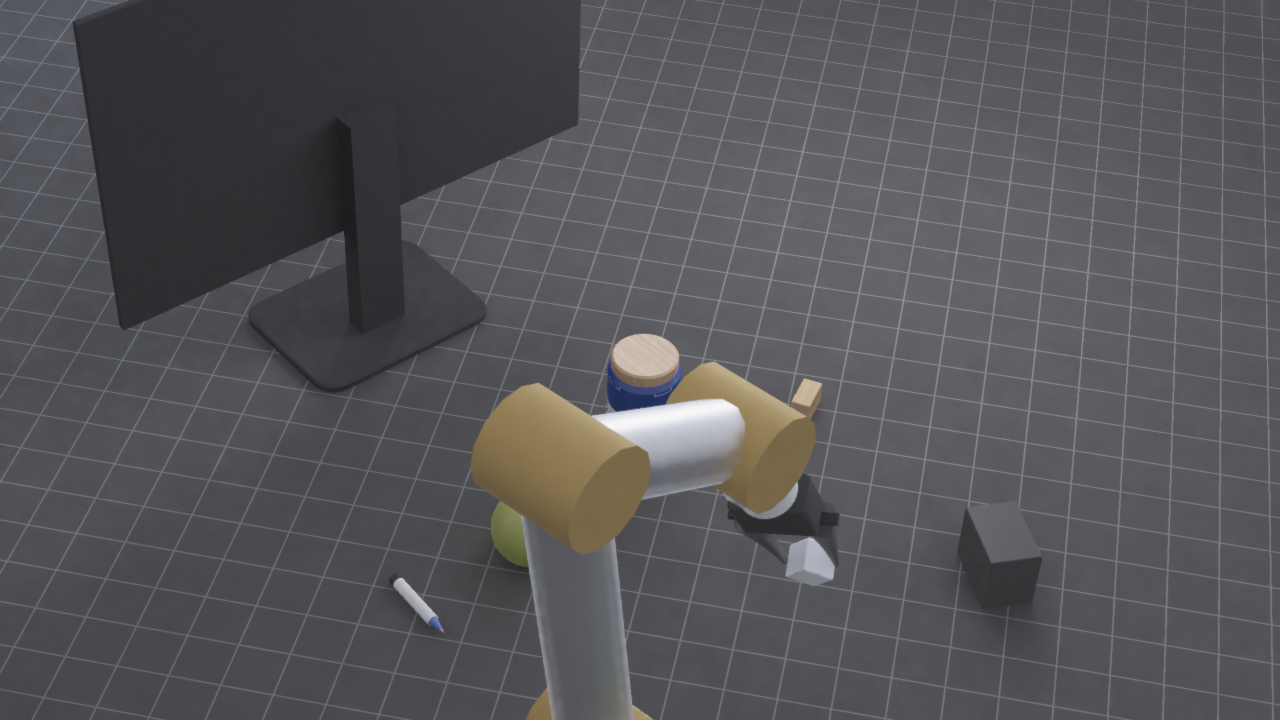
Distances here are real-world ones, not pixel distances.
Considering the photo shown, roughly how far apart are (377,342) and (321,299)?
0.096 meters

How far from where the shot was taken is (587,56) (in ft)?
9.271

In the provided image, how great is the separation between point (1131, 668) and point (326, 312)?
0.929m

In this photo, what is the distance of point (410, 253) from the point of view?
2501 mm

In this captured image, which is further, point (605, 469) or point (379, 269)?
point (379, 269)

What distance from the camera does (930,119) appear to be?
275.0 centimetres

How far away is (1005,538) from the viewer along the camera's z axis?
212.4 centimetres

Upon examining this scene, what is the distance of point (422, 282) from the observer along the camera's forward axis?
246.3cm

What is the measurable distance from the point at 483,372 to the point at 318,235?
0.228 m

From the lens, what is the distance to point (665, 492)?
1.660m

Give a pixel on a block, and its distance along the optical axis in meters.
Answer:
(807, 397), 2.321 meters

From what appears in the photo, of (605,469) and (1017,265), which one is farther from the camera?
(1017,265)

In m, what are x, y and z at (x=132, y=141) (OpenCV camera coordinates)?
(-0.472, -0.203, 2.075)

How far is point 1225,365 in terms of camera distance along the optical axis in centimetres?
242.4

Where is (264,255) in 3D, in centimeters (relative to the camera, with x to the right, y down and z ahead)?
(-38.2, -10.6, 227.0)

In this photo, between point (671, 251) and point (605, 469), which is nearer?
point (605, 469)

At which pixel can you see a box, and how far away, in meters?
(999, 555), 2.107 meters

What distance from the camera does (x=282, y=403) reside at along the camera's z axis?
91.46 inches

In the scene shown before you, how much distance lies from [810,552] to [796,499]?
6.06 inches
